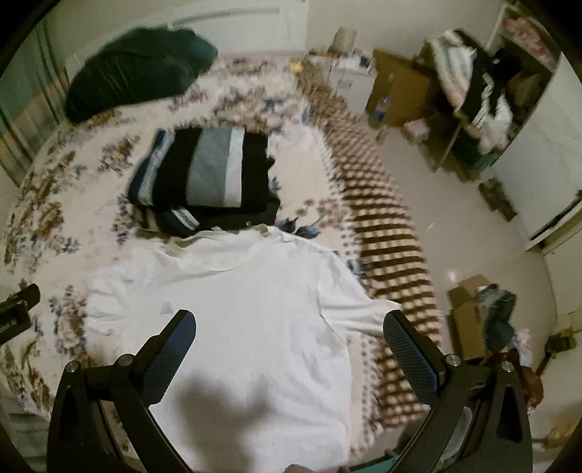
* **depth to the point at x=343, y=78:** 110.2 centimeters
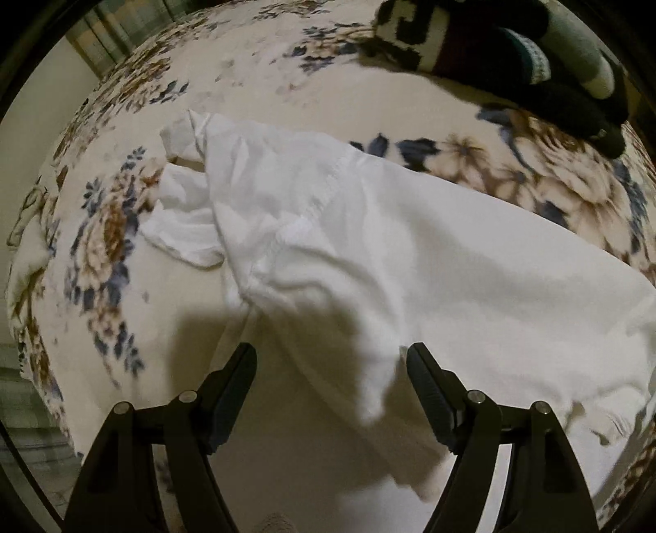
* **depth to the point at x=407, y=387:** 11.0 centimeters
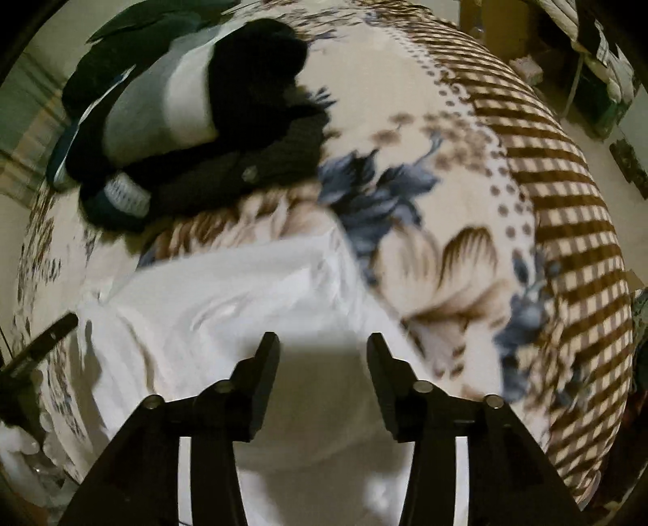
* **depth to the point at x=218, y=237:** 21.1 centimeters
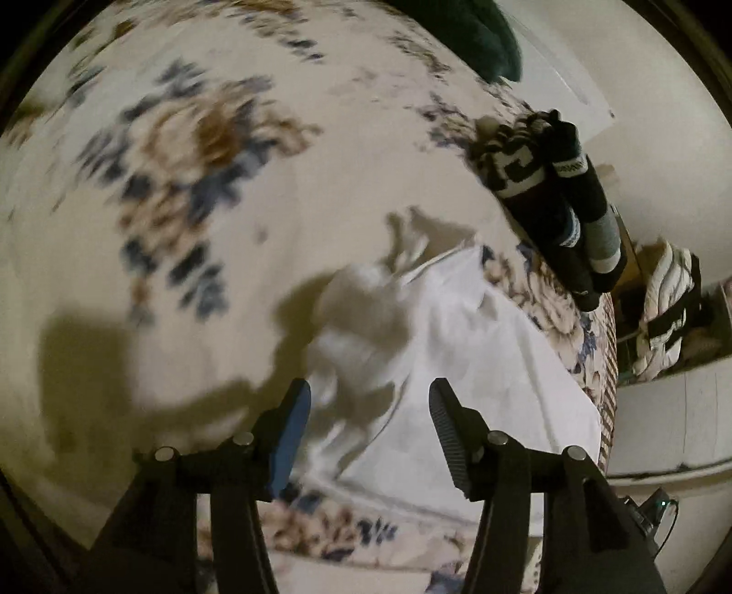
* **depth to the point at x=185, y=380:** 11.9 centimeters
